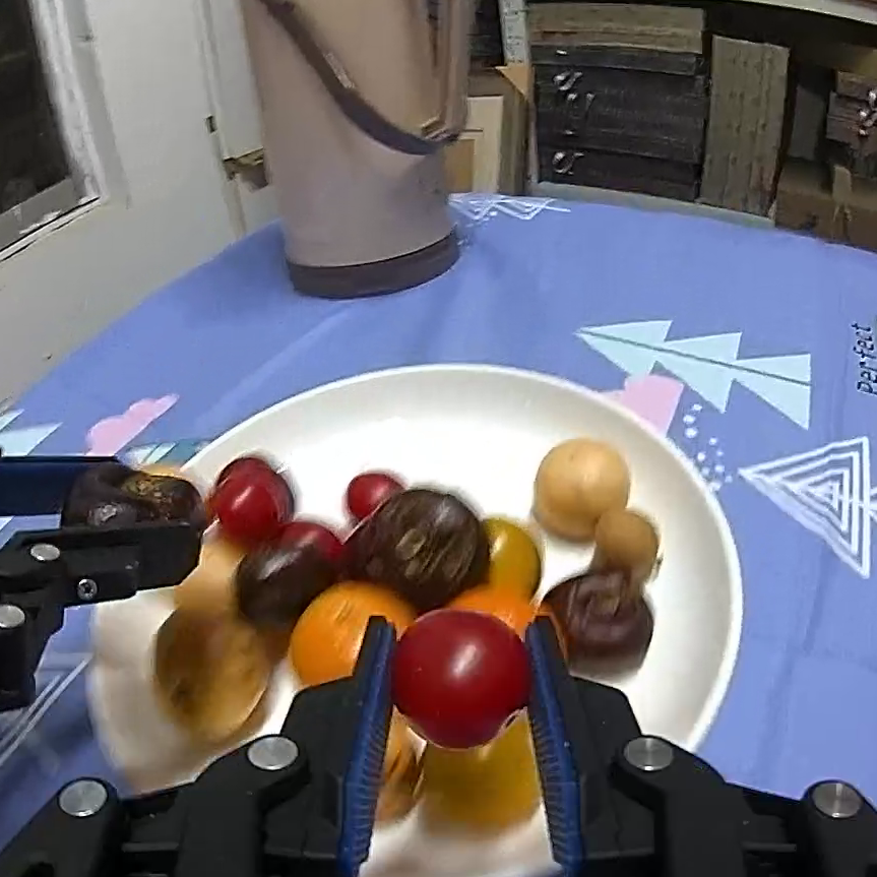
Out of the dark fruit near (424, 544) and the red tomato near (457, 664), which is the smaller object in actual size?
red tomato

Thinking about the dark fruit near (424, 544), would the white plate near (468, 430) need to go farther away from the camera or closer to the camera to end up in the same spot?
closer

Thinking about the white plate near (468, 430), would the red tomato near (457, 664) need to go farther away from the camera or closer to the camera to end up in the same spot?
farther

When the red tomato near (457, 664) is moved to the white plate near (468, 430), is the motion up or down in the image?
up

